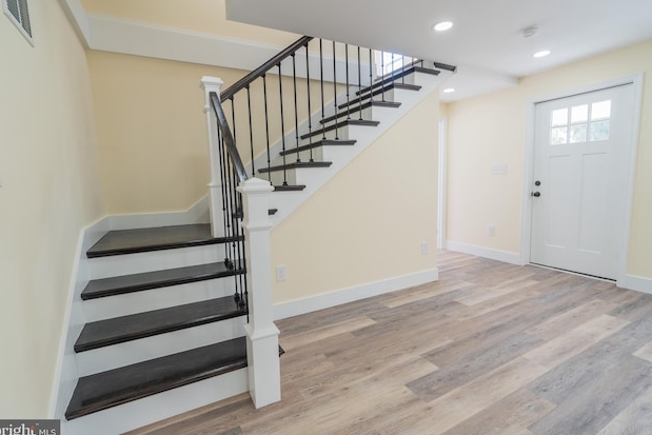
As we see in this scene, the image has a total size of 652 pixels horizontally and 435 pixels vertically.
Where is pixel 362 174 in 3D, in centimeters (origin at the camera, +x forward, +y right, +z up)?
(291, 35, 41)

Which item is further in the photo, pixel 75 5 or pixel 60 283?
pixel 75 5

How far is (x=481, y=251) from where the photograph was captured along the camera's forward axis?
444 centimetres

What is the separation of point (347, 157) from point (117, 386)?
7.27 feet

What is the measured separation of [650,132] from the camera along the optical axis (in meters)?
2.86

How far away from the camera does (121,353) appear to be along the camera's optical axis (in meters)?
1.59

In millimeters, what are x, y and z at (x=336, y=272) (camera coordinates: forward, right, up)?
(2870, 99, -510)

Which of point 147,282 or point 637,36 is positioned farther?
point 637,36

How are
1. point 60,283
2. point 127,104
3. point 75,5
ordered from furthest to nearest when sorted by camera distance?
1. point 127,104
2. point 75,5
3. point 60,283

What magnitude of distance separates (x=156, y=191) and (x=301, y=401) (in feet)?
7.56

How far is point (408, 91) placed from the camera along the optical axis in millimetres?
3026

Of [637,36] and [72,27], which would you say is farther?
[637,36]

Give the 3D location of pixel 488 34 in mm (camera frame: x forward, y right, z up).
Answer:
(2569, 1345, 1519)

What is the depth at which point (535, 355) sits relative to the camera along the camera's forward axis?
6.59ft

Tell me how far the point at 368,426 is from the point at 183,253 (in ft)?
5.08

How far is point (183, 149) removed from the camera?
9.76 feet

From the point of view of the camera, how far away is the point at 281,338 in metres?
2.30

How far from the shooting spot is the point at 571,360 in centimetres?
194

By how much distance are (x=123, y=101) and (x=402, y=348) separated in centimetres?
306

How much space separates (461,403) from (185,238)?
6.65ft

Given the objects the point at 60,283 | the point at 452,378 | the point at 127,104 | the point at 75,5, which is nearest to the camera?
the point at 60,283

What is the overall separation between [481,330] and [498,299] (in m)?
0.72

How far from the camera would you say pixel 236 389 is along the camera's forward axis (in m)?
1.67
